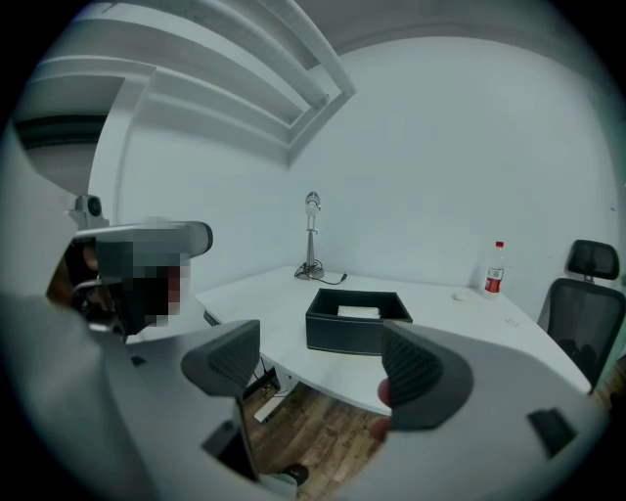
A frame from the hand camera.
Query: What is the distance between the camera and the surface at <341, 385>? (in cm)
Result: 19.1
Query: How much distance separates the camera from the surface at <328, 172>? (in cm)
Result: 81.8
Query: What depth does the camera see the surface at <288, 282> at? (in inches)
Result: 27.2
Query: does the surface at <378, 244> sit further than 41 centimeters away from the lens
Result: yes
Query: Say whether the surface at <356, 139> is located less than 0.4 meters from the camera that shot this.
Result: no
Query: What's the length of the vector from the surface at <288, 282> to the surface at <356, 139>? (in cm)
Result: 85.0
